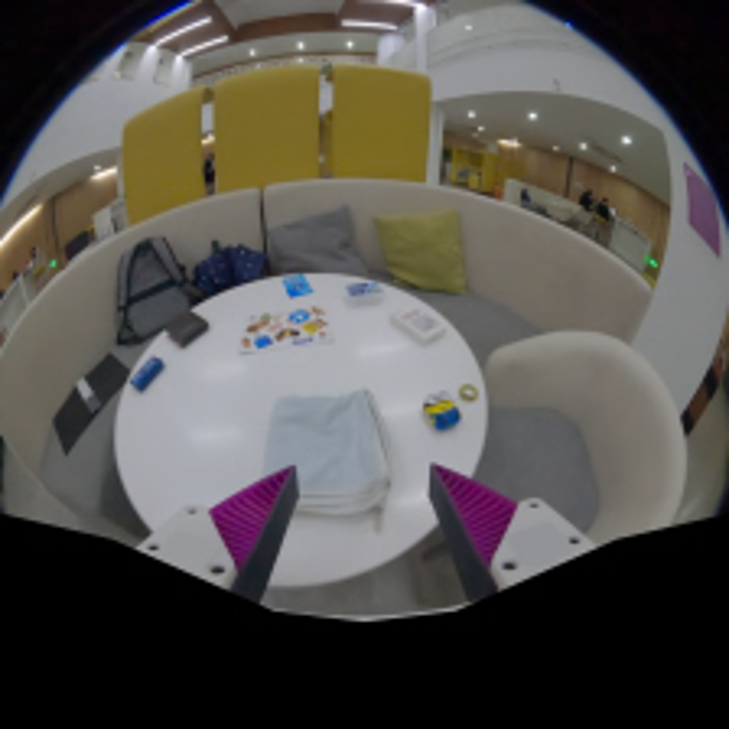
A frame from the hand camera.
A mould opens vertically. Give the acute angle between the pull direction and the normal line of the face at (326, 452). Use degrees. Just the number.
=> 2
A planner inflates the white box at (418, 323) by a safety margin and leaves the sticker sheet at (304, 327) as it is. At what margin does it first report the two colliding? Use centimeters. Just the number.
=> 13.8
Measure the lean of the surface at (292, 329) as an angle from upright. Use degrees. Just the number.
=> 88
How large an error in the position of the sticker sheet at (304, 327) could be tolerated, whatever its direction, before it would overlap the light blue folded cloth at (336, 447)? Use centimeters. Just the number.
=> 15.5
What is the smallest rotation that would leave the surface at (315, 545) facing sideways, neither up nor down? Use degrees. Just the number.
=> 90
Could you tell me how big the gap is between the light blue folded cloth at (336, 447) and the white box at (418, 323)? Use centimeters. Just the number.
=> 19.4
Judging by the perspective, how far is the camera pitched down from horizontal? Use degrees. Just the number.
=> 45
